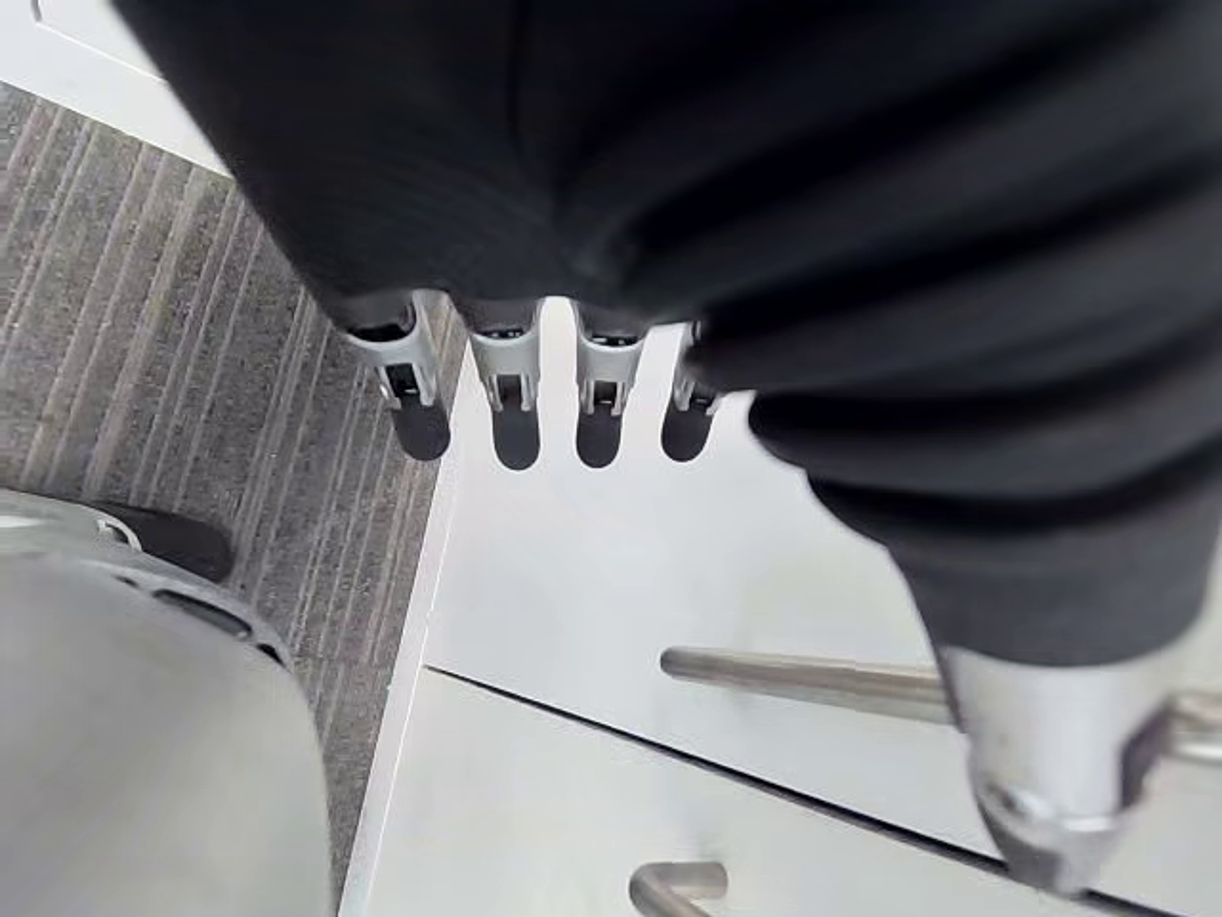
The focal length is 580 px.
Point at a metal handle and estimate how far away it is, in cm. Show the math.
Pixel: (659, 887)
Edges: (629, 889), (726, 889)
Apparent size = 726 - 629 = 97 px
Physical size ≈ 3.1 cm
Distance = focal length × physical size / apparent size = 580 × 3.1 / 97 = 18.5 cm
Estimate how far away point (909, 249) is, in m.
0.050
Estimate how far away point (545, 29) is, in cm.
4.3
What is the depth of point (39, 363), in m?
0.442
